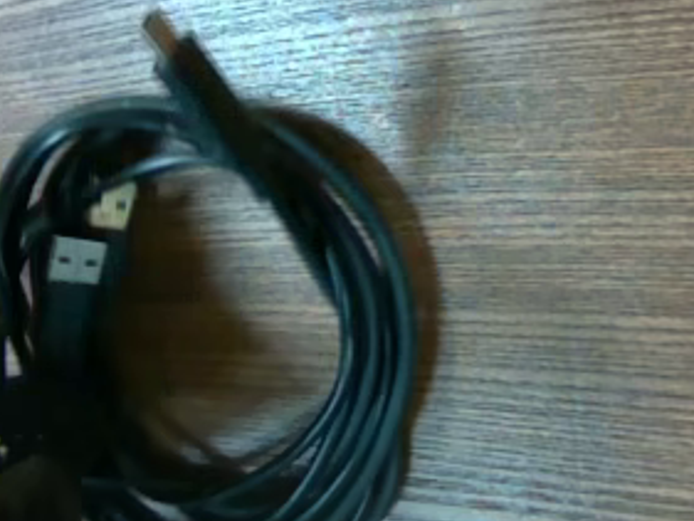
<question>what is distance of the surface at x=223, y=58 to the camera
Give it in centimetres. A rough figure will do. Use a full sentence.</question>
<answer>Looking through the camera, the surface at x=223, y=58 is about 19 centimetres away.</answer>
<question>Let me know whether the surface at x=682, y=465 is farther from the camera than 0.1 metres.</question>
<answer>Yes.</answer>
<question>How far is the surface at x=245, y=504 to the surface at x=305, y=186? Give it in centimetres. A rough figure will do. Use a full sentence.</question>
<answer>Going straight from the surface at x=245, y=504 to the surface at x=305, y=186 covers 8 centimetres.</answer>
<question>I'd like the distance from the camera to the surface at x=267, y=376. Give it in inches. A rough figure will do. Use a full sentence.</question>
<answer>Measured from the camera, the surface at x=267, y=376 is 8 inches away.</answer>
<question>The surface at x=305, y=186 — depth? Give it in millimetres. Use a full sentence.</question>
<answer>The distance from the camera to the surface at x=305, y=186 is 181 millimetres.</answer>
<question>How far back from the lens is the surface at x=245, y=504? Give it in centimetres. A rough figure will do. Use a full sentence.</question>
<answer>The surface at x=245, y=504 has a depth from the camera of 21 centimetres.</answer>
